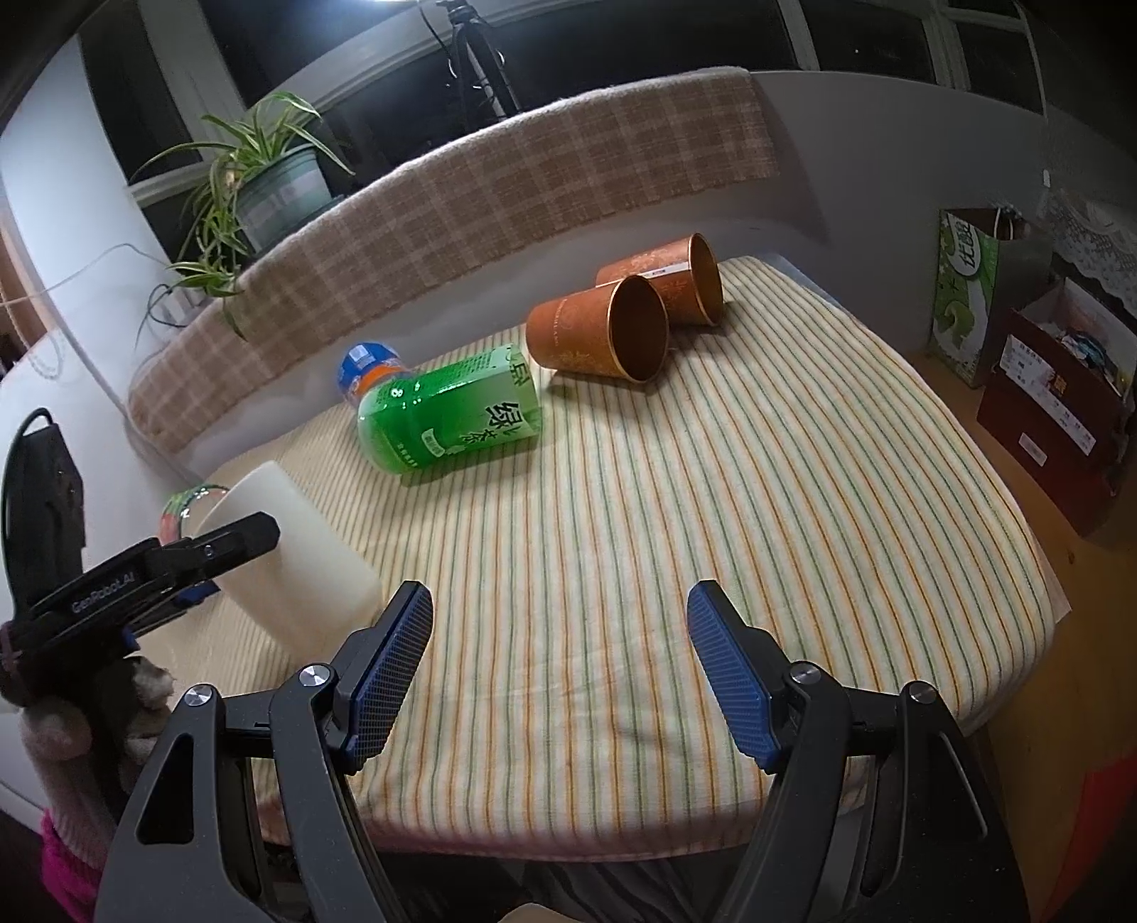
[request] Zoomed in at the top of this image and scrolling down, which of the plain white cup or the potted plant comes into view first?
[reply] the potted plant
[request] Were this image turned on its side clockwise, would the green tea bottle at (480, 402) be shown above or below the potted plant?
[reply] below
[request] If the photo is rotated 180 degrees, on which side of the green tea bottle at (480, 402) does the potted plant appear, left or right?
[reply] right
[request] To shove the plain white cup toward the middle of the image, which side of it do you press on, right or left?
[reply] left
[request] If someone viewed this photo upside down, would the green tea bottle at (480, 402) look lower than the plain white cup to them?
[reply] yes
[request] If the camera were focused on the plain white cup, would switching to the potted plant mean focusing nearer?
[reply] no
